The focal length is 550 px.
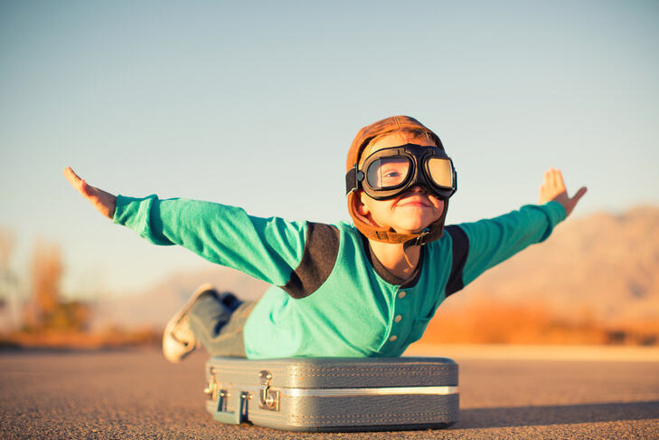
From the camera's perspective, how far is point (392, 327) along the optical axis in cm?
227

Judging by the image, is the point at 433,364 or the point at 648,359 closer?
the point at 433,364

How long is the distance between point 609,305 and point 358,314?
56124 mm

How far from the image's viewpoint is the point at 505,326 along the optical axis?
17.5m

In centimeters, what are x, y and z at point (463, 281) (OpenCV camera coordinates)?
(64, 29, 263)

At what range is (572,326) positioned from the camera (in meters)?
17.0

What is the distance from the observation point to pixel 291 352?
2438 millimetres

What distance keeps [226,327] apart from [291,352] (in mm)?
1015

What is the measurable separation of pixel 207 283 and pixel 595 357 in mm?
9606

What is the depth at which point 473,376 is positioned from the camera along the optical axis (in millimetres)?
6523

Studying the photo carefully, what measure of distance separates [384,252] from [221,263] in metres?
0.68

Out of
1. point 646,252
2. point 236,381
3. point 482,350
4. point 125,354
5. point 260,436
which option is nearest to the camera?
point 260,436

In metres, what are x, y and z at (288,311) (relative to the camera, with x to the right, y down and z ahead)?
(-0.18, 0.42, 2.49)

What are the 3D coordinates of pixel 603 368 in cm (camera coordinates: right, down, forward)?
(393, 212, 785)

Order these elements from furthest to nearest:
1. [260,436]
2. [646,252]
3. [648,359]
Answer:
[646,252] > [648,359] > [260,436]

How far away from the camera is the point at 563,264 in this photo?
214 ft

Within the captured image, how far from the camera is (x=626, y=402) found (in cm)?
365

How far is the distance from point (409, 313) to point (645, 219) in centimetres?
8084

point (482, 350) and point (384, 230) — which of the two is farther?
point (482, 350)

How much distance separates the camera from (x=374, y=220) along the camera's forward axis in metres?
2.25

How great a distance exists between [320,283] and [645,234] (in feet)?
245

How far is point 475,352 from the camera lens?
526 inches

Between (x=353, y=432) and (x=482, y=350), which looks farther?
(x=482, y=350)
